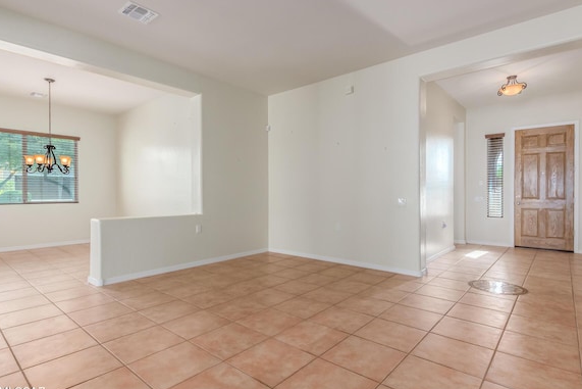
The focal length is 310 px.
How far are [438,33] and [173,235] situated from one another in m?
4.40

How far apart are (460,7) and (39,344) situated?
4.81 m

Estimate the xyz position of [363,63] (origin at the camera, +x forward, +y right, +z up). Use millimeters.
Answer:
(4577, 1052, 1902)

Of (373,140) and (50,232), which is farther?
(50,232)

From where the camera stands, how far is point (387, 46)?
158 inches

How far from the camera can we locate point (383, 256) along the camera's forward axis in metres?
4.65

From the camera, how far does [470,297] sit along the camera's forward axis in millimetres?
3523

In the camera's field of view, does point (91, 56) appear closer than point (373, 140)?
Yes

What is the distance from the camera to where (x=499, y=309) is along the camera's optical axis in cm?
317

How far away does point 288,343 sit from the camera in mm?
2439

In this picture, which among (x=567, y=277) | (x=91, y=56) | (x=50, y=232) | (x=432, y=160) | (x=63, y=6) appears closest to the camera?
(x=63, y=6)

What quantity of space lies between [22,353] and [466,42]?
5325 millimetres

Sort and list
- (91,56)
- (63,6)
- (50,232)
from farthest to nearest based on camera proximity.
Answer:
(50,232), (91,56), (63,6)

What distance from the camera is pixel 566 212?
6.12m

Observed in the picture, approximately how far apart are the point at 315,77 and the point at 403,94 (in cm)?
145

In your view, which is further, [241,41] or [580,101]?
[580,101]

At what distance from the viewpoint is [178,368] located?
2.10 metres

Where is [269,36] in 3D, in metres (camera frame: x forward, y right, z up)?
(3.70, -0.26, 1.87)

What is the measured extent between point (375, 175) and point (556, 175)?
4.18m

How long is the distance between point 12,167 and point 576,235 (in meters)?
11.1

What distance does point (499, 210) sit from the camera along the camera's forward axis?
22.2 feet

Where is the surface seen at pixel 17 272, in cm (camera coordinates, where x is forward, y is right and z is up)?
(452, -403, -114)

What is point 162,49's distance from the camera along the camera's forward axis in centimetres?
399
